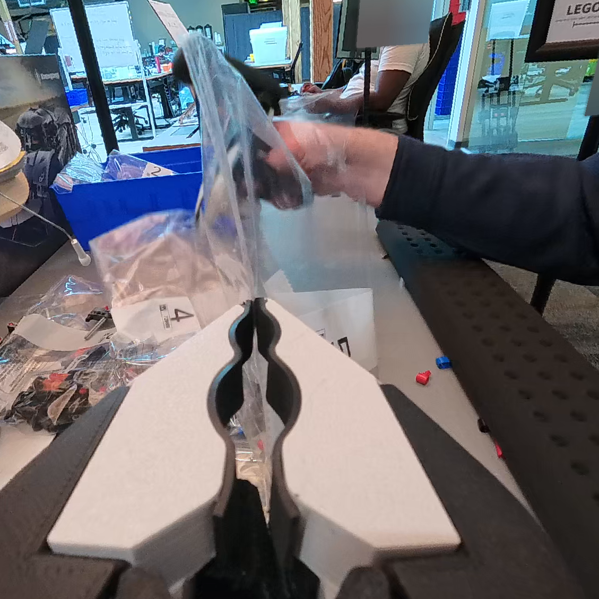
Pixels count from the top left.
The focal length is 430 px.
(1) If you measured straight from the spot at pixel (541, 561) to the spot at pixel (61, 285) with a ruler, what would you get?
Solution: approximately 0.527 m
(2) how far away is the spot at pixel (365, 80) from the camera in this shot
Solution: approximately 1.903 m
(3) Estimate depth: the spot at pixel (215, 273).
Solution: approximately 0.199 m
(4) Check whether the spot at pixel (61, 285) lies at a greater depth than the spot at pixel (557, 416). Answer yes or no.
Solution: yes
